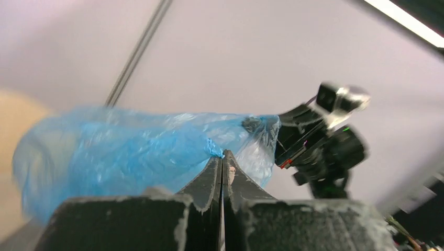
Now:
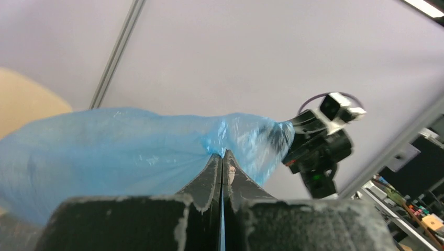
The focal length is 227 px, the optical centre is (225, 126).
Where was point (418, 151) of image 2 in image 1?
[434, 194]
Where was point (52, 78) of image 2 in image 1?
[58, 96]
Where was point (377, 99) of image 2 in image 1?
[391, 138]
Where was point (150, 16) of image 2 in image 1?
[162, 37]
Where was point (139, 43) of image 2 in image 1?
[149, 62]
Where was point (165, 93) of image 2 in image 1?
[172, 115]
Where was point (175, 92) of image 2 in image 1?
[182, 115]
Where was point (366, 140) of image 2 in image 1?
[379, 179]
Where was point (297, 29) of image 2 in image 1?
[311, 60]
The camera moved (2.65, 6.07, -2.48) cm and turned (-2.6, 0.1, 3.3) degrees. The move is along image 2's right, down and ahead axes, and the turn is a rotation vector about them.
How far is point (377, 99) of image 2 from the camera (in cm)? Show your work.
In image 1: (391, 138)
Lens distortion: small
With the camera's turn undone = (391, 138) rotated by (2.6, -0.1, -3.3) degrees = (390, 118)
Disparity in y = 118 - 99 = 19 px
Pixels from centre = 118 - 126 = -8 px
Depth = (focal length × move down - pixels from centre × move ahead) / disparity = (227 × 6.07 - (-8) × (-2.48)) / 19 = (1377.89 - 19.84) / 19 = 1358.05 / 19 = 71.5 cm
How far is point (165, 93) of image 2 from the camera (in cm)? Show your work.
In image 1: (172, 115)
Lens distortion: small
With the camera's turn undone = (172, 115) rotated by (2.6, -0.1, -3.3) degrees = (171, 108)
Disparity in y = 108 - 93 = 15 px
Pixels from centre = 108 - 126 = -18 px
Depth = (focal length × move down - pixels from centre × move ahead) / disparity = (227 × 6.07 - (-18) × (-2.48)) / 15 = (1377.89 - 44.64) / 15 = 1333.25 / 15 = 88.9 cm
